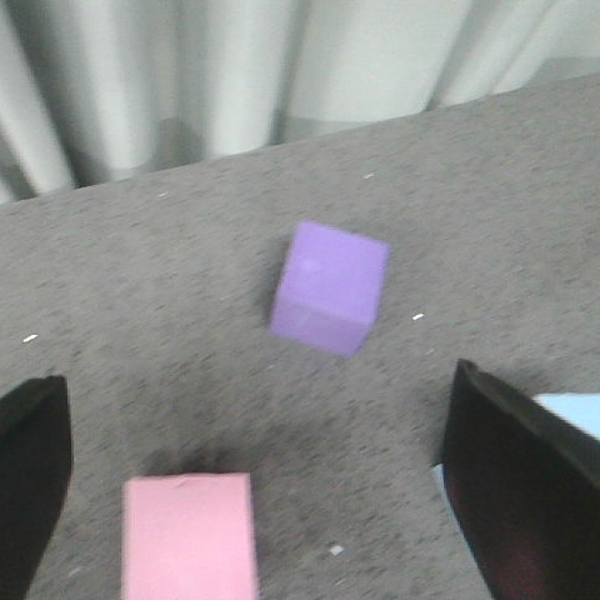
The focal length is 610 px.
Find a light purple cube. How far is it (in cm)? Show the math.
Location: (330, 286)
Endpoints: (314, 345), (347, 233)
Span in pixels = sqrt((347 - 314)^2 + (345 - 233)^2) = 117 px
Real span ≈ 7.8 cm
Depth = focal length * real span / span in pixels = 610 * 7.8 / 117 = 40.7 cm
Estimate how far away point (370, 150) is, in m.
0.507
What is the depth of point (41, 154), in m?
0.431
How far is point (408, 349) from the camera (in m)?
0.427
